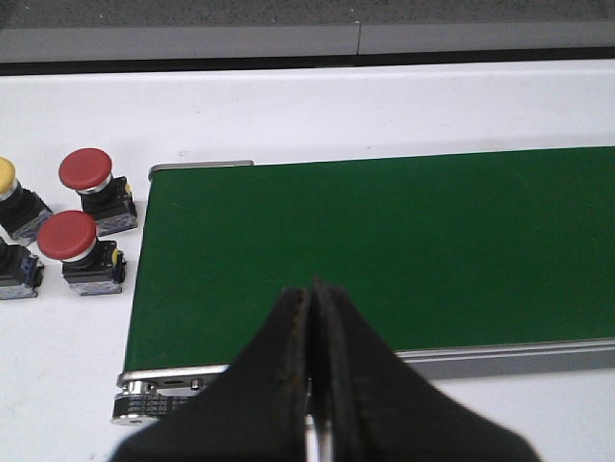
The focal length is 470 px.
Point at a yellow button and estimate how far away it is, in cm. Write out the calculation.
Pixel: (7, 168)
Opposite edges: (7, 160), (7, 191)
Apparent span = 191 - 160 = 31 px
True span ≈ 2.4 cm
Depth = focal length × true span / apparent span = 470 × 2.4 / 31 = 36.4 cm
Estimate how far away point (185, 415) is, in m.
0.062
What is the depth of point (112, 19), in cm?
46.4
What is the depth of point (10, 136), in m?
0.464
